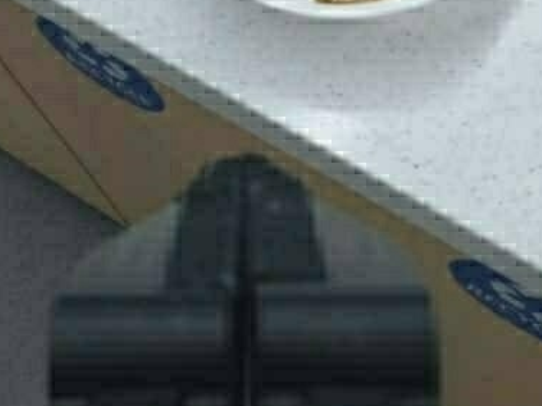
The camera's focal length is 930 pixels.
Query: Report the depth value at pixel <473, 350>. Roughly is fine. Spell it out.
Result: Sixty-four centimetres.
Query: How far from the camera would you say pixel <417, 218> is? Roughly is fine. Spell it out.
Result: Thirty-eight centimetres.
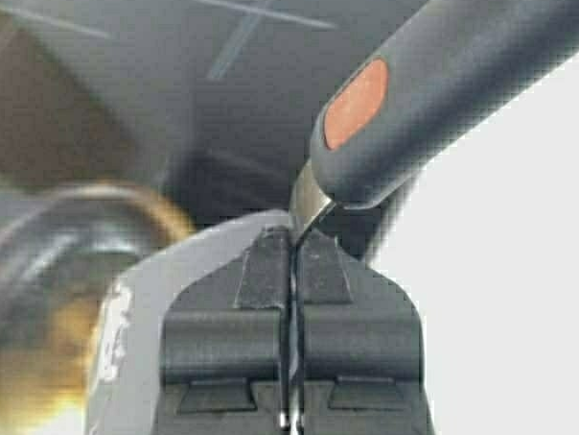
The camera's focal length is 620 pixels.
Query: Report the depth value at pixel <127, 1>. Roughly is fine. Spell it out.
Result: Forty-seven centimetres.
Query: How far from the camera would you say pixel <552, 109> is? Roughly is fine. Spell it out.
Result: Thirty-three centimetres.
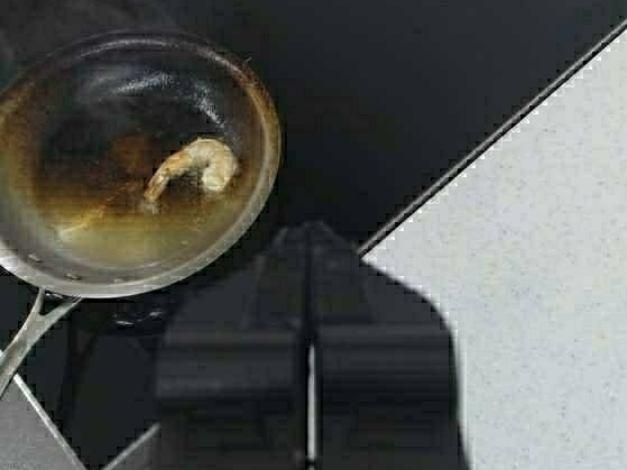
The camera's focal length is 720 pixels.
Query: Report the depth value at pixel <230, 263>. Roughly is fine. Spell it out.
Result: Forty-three centimetres.
Query: How far from the camera would you say pixel <455, 217> is? Roughly is fine. Spell it out.
Result: Forty-four centimetres.
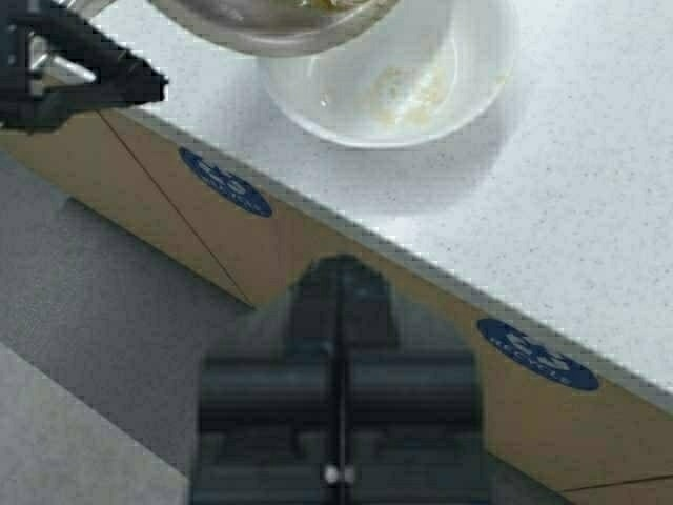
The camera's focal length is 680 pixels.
Query: Report the depth value at pixel <556, 295>. Roughly is fine. Spell it out.
Result: Thirty-six centimetres.
Query: How far from the camera would you say pixel <635, 281> is? Roughly is fine. Spell it out.
Result: Thirty-five centimetres.
